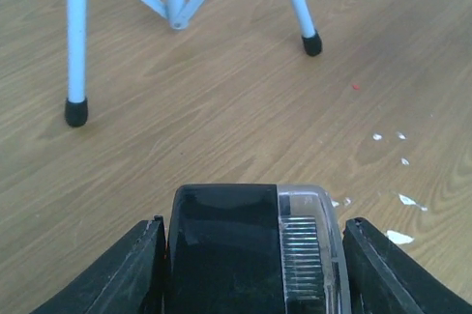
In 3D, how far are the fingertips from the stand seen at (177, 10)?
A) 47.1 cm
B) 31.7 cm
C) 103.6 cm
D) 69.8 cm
B) 31.7 cm

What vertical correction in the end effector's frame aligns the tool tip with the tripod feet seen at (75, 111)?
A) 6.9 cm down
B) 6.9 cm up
A) 6.9 cm down

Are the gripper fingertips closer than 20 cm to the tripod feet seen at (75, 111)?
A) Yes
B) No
B) No

